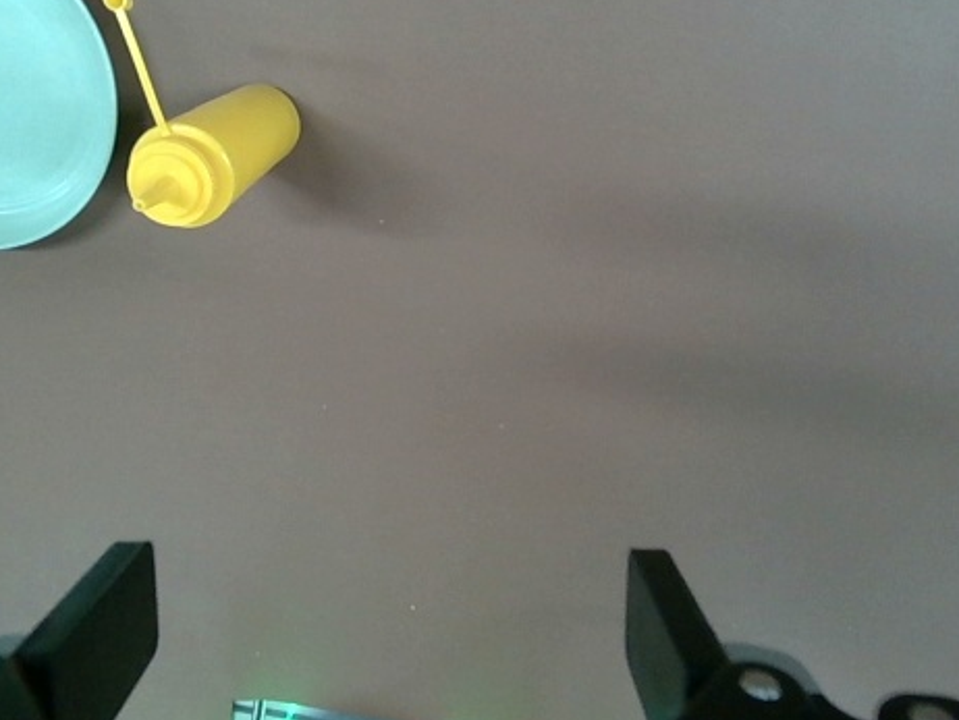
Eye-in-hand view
Prompt: how far forward must the claw go to be level with the yellow squeeze bottle
I need it in cm. No need to be exact.
Response: 19 cm or so.

Prompt: how far left or right do the fingers have to go to be in line with the yellow squeeze bottle
I need it in cm. No need to be exact.
Response: 10 cm to the left.

Prompt: To point directly at the yellow squeeze bottle, which way does the arm need to shift in the wrist camera view, upward or downward?
Response: It's up.

